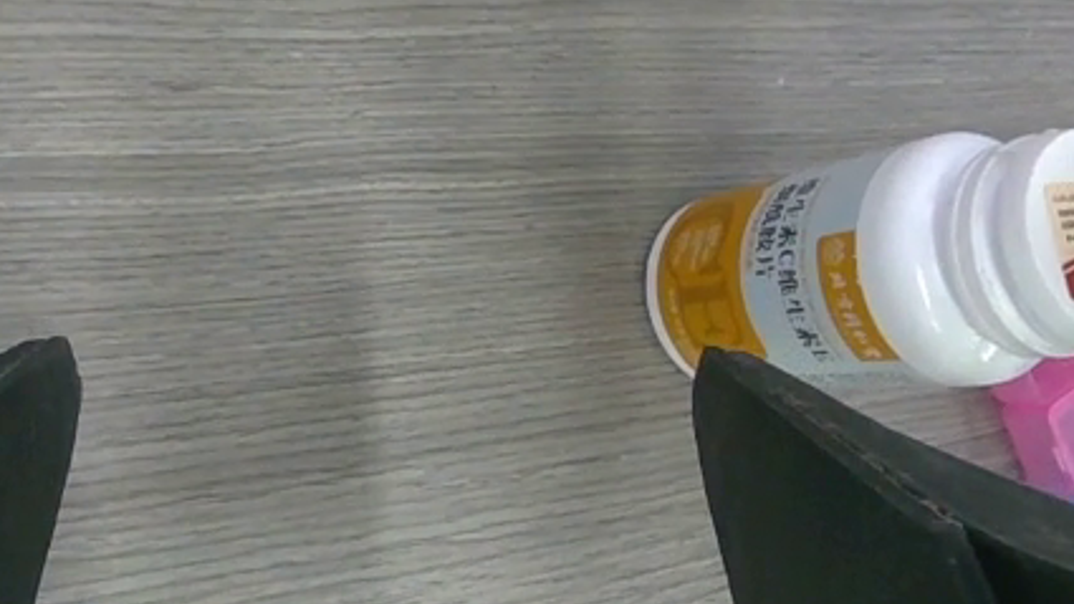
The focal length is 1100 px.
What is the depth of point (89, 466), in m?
0.217
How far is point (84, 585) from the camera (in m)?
0.214
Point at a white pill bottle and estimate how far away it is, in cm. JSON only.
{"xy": [948, 259], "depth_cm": 19.3}
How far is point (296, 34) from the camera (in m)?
0.247
